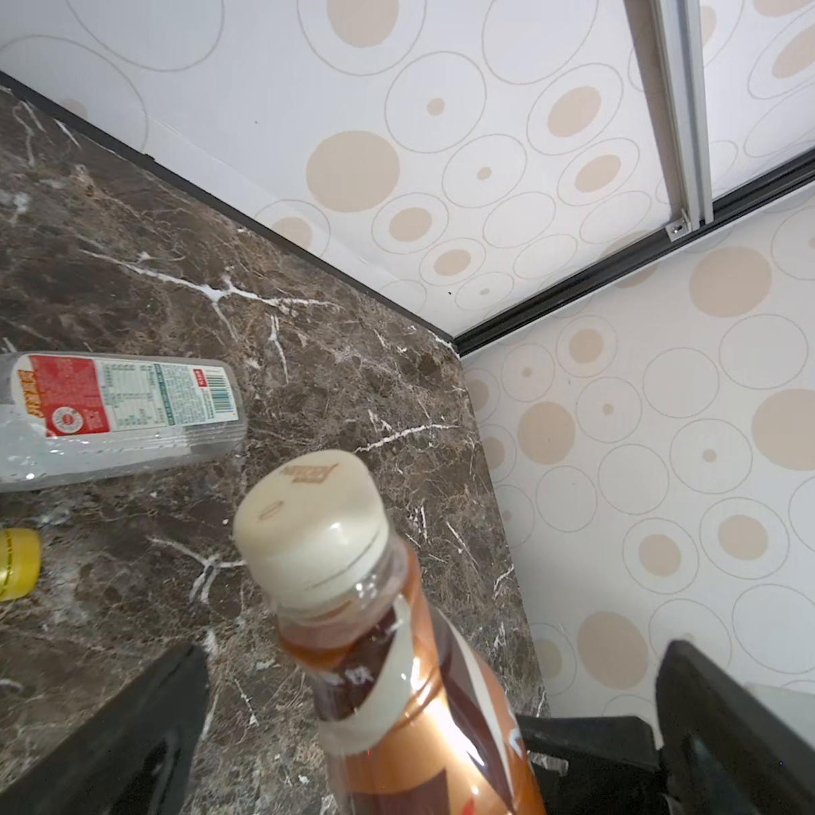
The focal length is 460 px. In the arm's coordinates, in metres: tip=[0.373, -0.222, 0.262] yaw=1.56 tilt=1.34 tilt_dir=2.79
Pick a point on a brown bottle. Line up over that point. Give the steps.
Brown bottle: pixel (422, 742)
Going straight down, the gripper lands at: (374, 674)
Offset right in the image: about 0.021 m
Offset up in the image: about -0.010 m
Image right, in the arm's axes = (cos(yaw), sin(yaw)) = (cos(1.56), sin(1.56)) = (0.011, 1.000)
Image up, in the arm's axes = (-sin(yaw), cos(yaw)) = (-1.000, 0.011)
Move = offset right * image right + offset up * image up = 0.021 * (0.011, 1.000) + (-0.010) * (-1.000, 0.011) = (0.010, 0.021) m
New position = tip + move = (0.373, -0.222) + (0.010, 0.021) = (0.383, -0.201) m
Distance to move = sqrt(0.010^2 + 0.021^2) = 0.023 m
Lined up already (within 0.02 m)? 0.023 >= 0.02, so no
